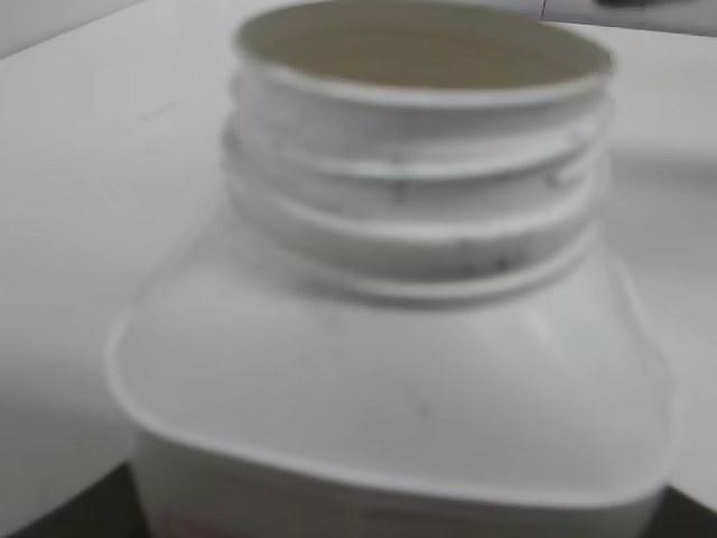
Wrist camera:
Of the two, the surface at (118, 285) and the surface at (54, 382), the farther is the surface at (118, 285).
Measured from the camera, the closer of the surface at (696, 240) and the surface at (47, 427) is the surface at (47, 427).
The photo places the surface at (142, 258) at a depth of 22.1 cm.
From the lens, the surface at (98, 54) is about 42.1 cm away.
